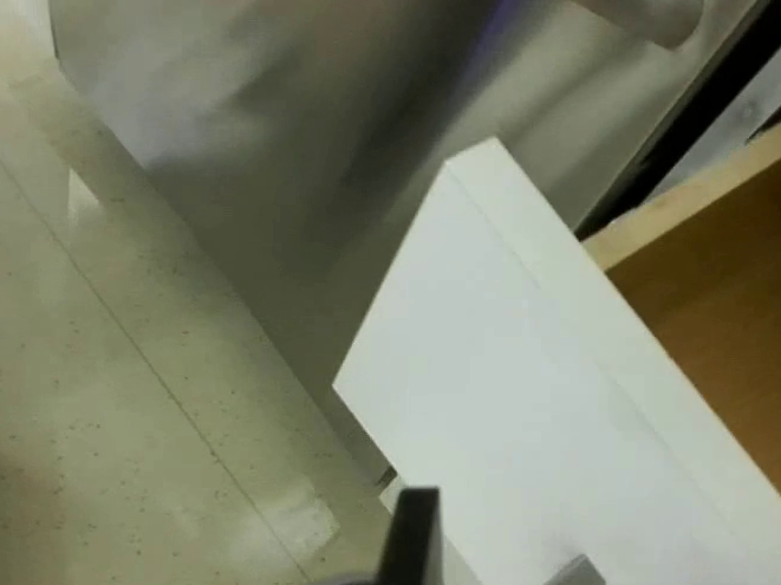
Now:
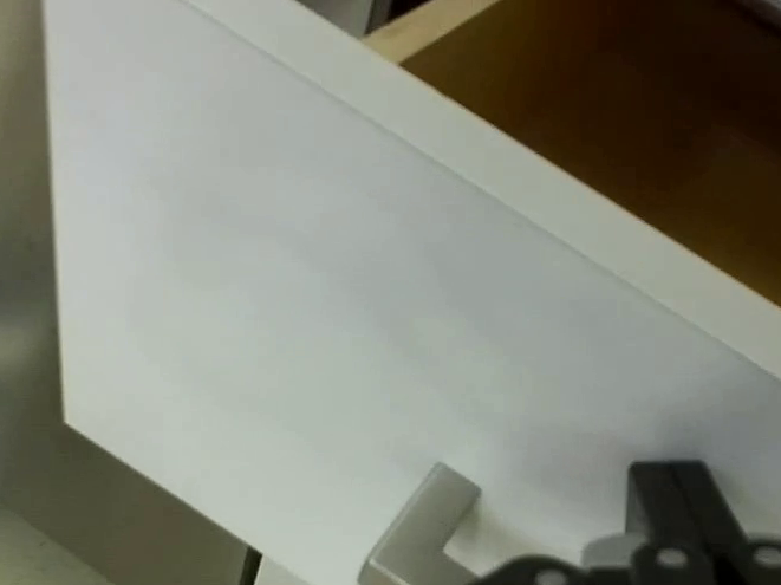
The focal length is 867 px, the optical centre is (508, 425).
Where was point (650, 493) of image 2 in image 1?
on the gripper
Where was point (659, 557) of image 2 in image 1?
on the gripper
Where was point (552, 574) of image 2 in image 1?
on the gripper
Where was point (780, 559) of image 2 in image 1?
on the gripper
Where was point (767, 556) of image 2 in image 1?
on the gripper
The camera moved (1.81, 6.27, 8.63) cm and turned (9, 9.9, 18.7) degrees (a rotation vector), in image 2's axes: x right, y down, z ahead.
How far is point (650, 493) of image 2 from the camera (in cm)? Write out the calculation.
Same point in image 1: it moves with the camera, so can't triangulate
Depth by eye ≈ 15.2 cm
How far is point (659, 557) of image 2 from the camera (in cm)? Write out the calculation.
Same point in image 1: it moves with the camera, so can't triangulate
Depth by eye ≈ 12.6 cm
